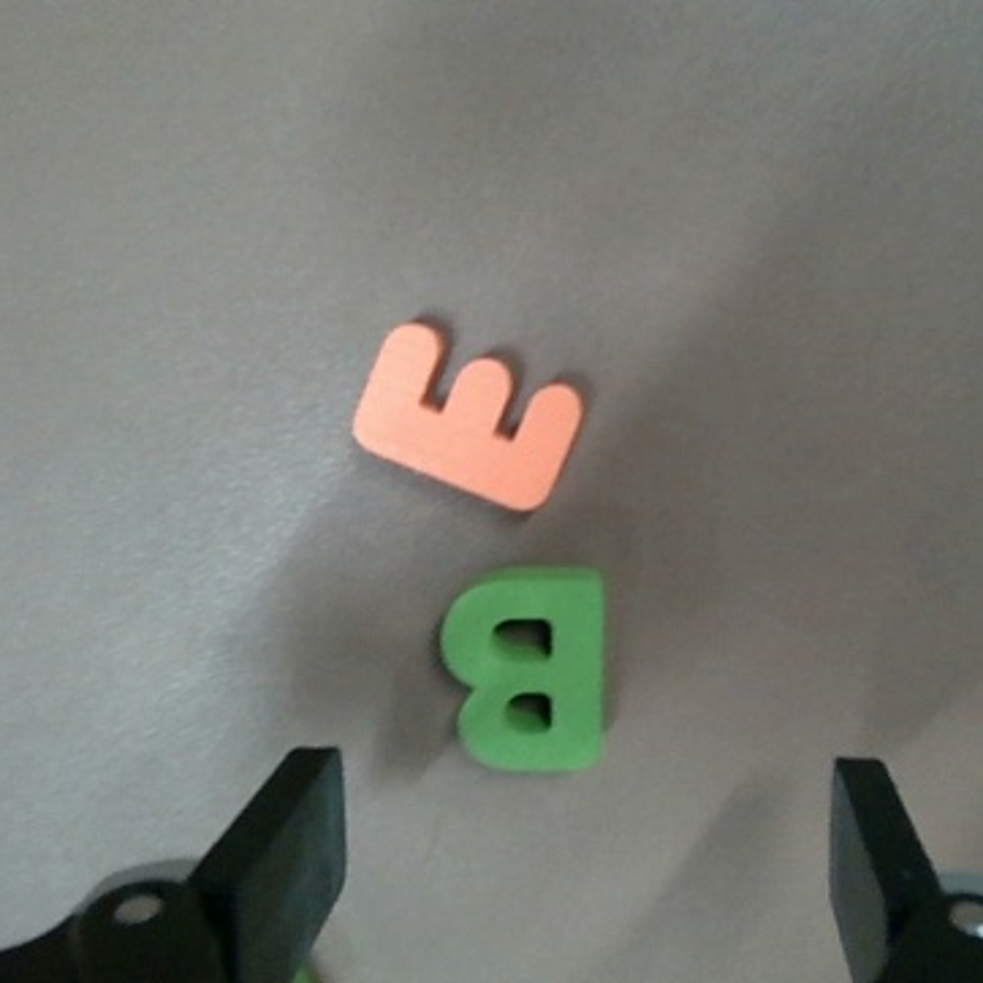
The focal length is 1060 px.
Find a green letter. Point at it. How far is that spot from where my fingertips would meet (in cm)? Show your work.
Where the fingertips would meet: at (586, 825), depth ~ 16.4 cm
Green letter: at (530, 712), depth ~ 17.2 cm
Ahead = object depth - fingertip depth = 17.2 - 16.4 = 0.8 cm
Right of the fingertips ~ -0.9 cm
Down from the fingertips ~ -1.6 cm
Distance = sqrt(ahead**2 + right**2 + down**2) = sqrt(0.8**2 + (-0.9)**2 + (-1.6)**2) = 2.0 cm
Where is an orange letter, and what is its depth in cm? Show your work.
Location: (460, 443)
Opposite edges: (369, 376), (564, 459)
Size in pixels = sqrt((564 - 369)**2 + (459 - 376)**2) = 212 px
Real size ~ 3.2 cm
Depth = focal length * real size / size in pixels = 1060 * 3.2 / 212 = 16.0 cm
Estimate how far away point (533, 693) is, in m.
0.172
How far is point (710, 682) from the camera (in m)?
0.174
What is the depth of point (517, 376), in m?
0.166
